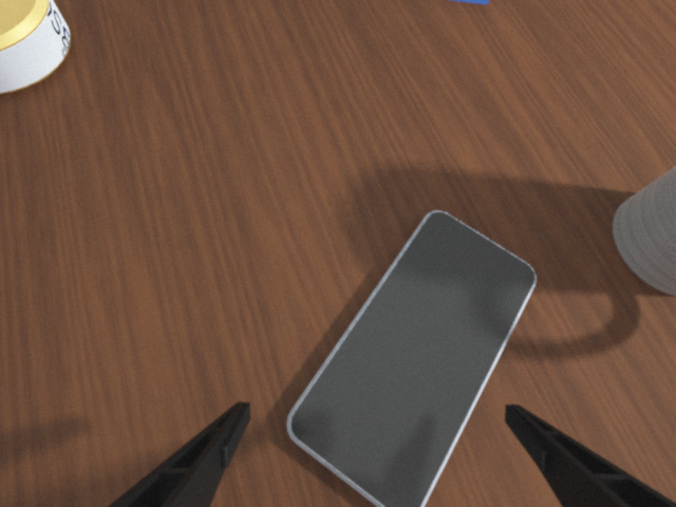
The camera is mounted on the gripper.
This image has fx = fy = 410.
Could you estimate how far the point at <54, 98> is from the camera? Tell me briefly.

Maybe 258 mm.

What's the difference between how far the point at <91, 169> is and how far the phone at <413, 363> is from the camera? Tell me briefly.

35 mm more distance.

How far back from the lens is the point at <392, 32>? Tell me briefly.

Looks like 311 mm.

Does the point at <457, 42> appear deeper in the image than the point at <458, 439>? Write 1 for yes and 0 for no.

1

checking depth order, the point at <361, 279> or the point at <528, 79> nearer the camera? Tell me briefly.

The nearer one is the point at <361, 279>.

